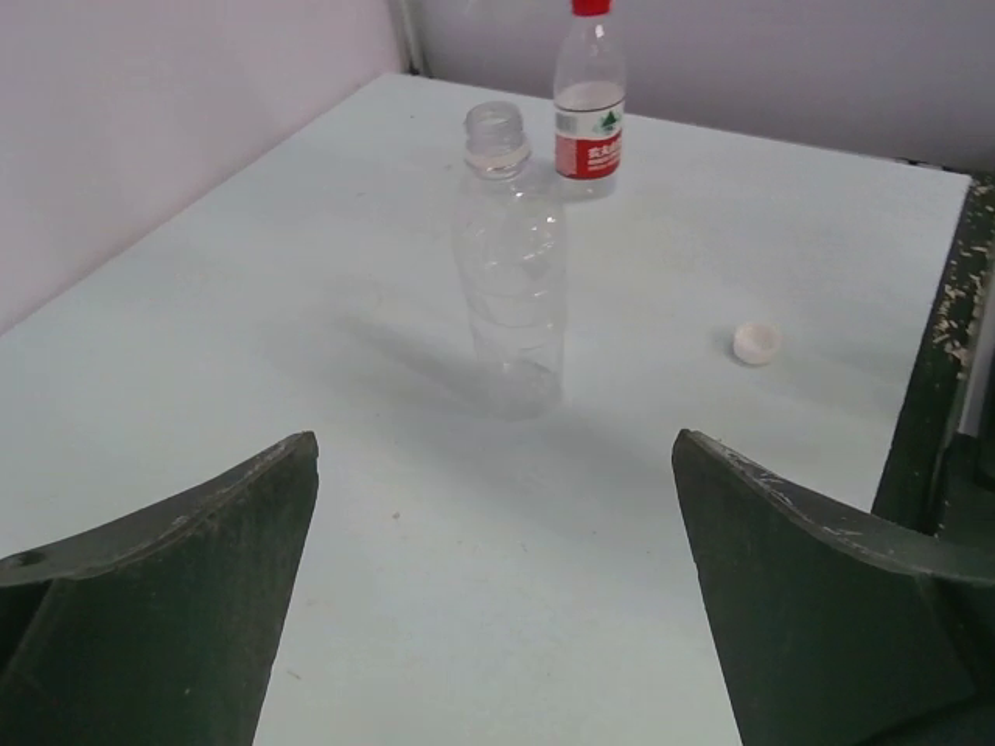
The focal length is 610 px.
**Question:** In standard image pixel coordinates, would the check x(the white cap seen at (754,341)) < x(the bottle seen at (509,229)) pass?
**Answer:** no

**Question:** Putting the bottle seen at (509,229) into the spot the white cap seen at (754,341) currently occupies means moving it which way in the image, right or left?
**Answer:** right

